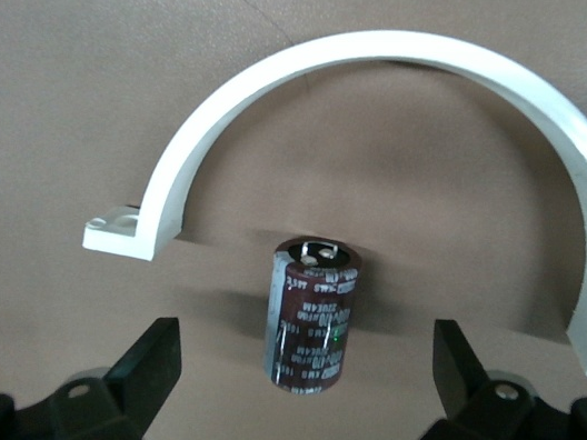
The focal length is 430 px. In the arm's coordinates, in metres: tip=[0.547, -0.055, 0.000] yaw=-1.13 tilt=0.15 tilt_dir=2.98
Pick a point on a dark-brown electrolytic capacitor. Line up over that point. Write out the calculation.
Dark-brown electrolytic capacitor: pixel (310, 315)
Spot straight below the gripper: (306, 343)
Offset right in the picture ~ 0.006 m
Offset up in the picture ~ 0.024 m
Picture right, in the arm's axes = (cos(yaw), sin(yaw)) = (cos(-1.13), sin(-1.13)) = (0.427, -0.904)
Picture up, in the arm's axes = (-sin(yaw), cos(yaw)) = (0.904, 0.427)
Move = offset right * picture right + offset up * picture up = 0.006 * (0.427, -0.904) + 0.024 * (0.904, 0.427) = (0.024, 0.005) m
New position = tip + move = (0.547, -0.055) + (0.024, 0.005) = (0.571, -0.050) m
Length of the move = sqrt(0.024**2 + 0.005**2) = 0.025 m
Lined up to begin with (within 0.02 m)? 0.025 >= 0.02, so no
